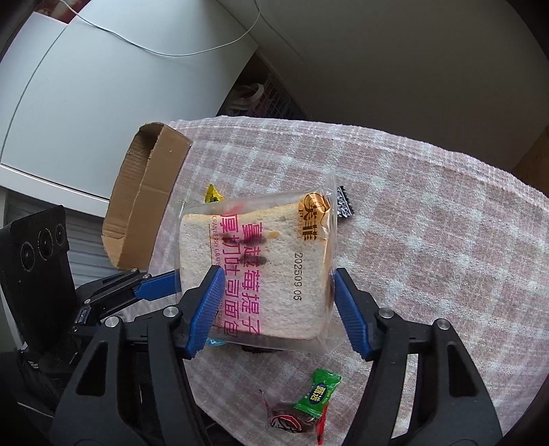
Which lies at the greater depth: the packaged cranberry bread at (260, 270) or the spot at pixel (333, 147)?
The spot at pixel (333, 147).
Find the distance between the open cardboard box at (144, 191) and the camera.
Approx. 27.9 centimetres.
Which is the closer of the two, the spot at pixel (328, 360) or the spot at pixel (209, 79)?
The spot at pixel (328, 360).
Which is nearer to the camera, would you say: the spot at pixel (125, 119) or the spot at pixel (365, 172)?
The spot at pixel (365, 172).
